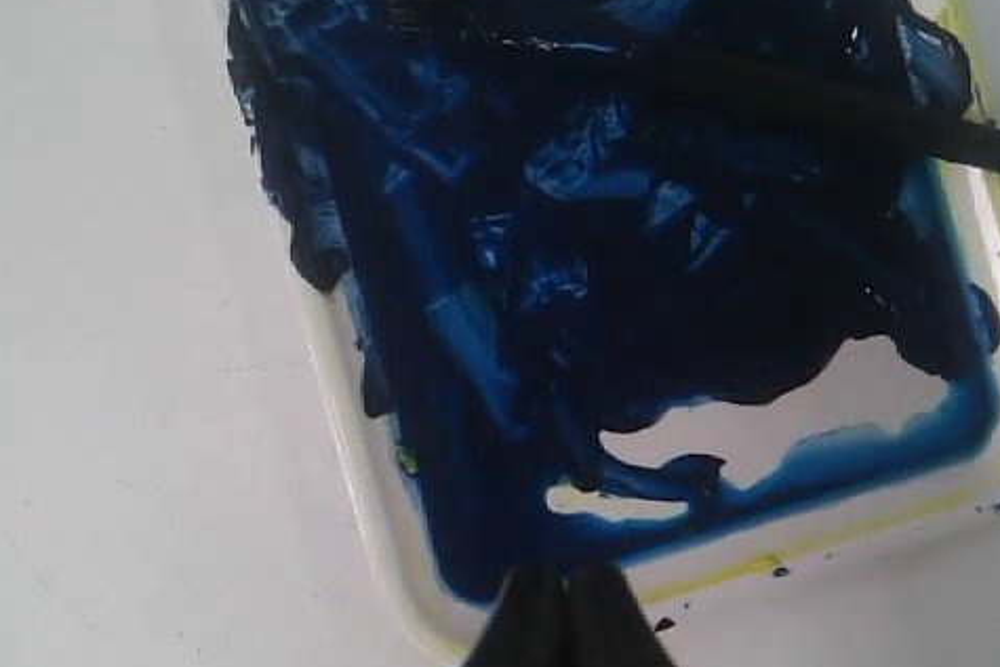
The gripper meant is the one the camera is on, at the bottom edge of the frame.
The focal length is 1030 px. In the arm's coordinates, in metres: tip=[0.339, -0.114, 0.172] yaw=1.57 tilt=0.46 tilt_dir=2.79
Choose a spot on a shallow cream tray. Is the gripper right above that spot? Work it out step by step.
Shallow cream tray: pixel (369, 520)
Where the gripper would land: (460, 529)
Gap right in the image ≈ -0.023 m
Gap up in the image ≈ 0.002 m
Image right, in the arm's axes = (cos(yaw), sin(yaw)) = (cos(1.57), sin(1.57)) = (0.001, 1.000)
Image up, in the arm's axes = (-sin(yaw), cos(yaw)) = (-1.000, 0.001)
Move = gap right · image right + gap up · image up = -0.023 · (0.001, 1.000) + 0.002 · (-1.000, 0.001) = (-0.002, -0.023) m
New position = tip + move = (0.339, -0.114) + (-0.002, -0.023) = (0.337, -0.137) m
Length of the move = √((-0.002)² + (-0.023)²) = 0.023 m
Lined up (within 0.02 m)? 0.023 ≥ 0.02, so no
